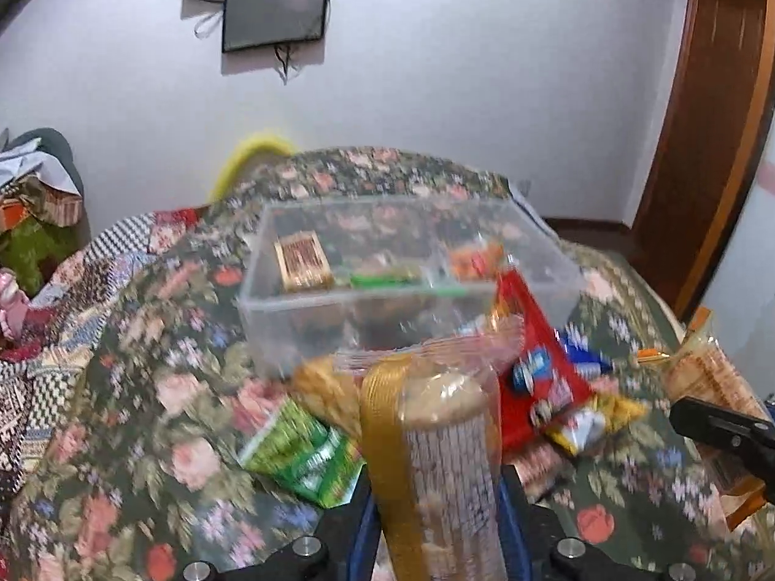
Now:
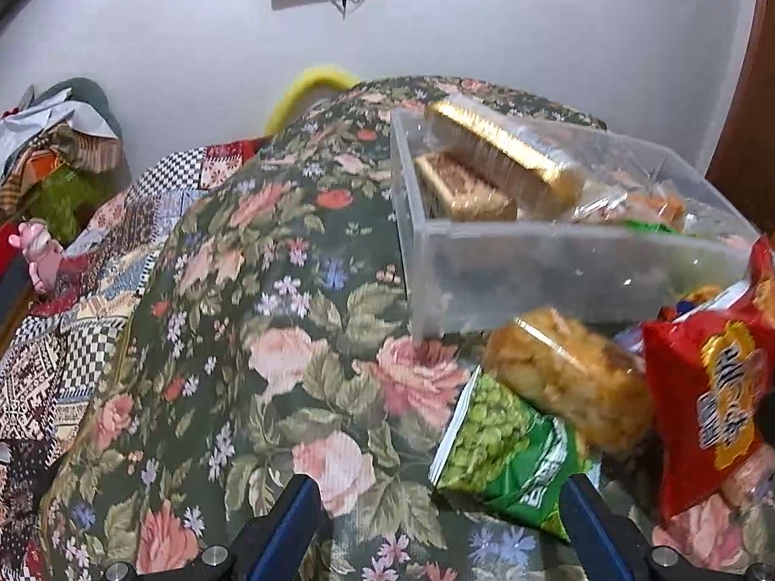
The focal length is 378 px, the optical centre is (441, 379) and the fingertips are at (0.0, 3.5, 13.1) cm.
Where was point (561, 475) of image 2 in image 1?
[332, 468]
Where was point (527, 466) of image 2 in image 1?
[305, 460]
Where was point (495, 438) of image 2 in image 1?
[284, 440]
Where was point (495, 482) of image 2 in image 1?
[285, 469]
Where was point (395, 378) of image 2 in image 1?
[244, 406]
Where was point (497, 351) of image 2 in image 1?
[297, 385]
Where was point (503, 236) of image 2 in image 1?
[306, 306]
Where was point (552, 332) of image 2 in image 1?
[330, 370]
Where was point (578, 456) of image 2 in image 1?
[346, 455]
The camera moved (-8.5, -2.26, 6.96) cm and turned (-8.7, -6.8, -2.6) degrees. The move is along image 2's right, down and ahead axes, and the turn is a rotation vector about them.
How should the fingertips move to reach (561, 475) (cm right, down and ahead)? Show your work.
Match in image 1: (332, 468)
Lens distortion: too large to triangulate
Depth ≈ 13.9 cm
Right of the camera ≈ 4.7 cm
Down from the camera ≈ 3.8 cm
From the fingertips = (right, down, depth) − fingertips = (4.7, 3.8, 13.9) − (0.0, 3.5, 13.1) = (4.7, 0.3, 0.8) cm
Between the fingers? maybe
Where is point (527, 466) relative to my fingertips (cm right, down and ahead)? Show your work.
Match in image 1: (305, 460)
Lens distortion: too large to triangulate
Depth ≈ 13.9 cm
Right of the camera ≈ 3.3 cm
Down from the camera ≈ 3.3 cm
From the fingertips = (right, down, depth) − fingertips = (3.3, 3.3, 13.9) − (0.0, 3.5, 13.1) = (3.3, -0.2, 0.8) cm
Between the fingers? maybe
